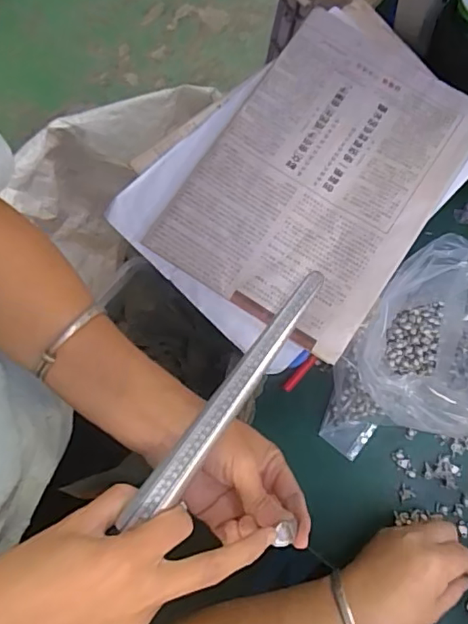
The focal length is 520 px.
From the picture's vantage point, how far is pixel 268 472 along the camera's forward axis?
0.377 metres

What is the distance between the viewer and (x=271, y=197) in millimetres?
459

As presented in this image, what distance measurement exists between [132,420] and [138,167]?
9.39 inches

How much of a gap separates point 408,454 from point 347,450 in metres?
0.059

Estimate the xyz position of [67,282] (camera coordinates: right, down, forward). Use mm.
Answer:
(-103, -21, 374)

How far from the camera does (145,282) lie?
0.504 metres

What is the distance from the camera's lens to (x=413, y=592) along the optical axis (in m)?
0.383

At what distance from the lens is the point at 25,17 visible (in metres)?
1.681

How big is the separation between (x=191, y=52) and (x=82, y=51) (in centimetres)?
34.0

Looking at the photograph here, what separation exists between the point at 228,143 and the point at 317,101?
0.090 metres

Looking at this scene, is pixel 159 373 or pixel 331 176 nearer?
pixel 159 373

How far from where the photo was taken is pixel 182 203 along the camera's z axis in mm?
469

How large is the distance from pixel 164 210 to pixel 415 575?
35.8 cm

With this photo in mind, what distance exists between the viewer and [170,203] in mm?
471

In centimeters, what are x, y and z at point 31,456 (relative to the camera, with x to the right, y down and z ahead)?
(-15.3, 11.4, 46.8)

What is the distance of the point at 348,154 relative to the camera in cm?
45.4

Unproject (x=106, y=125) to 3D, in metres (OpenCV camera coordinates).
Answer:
(-0.167, -0.265, 0.775)

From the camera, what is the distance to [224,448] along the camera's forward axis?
357 millimetres

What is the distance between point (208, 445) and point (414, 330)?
262 millimetres
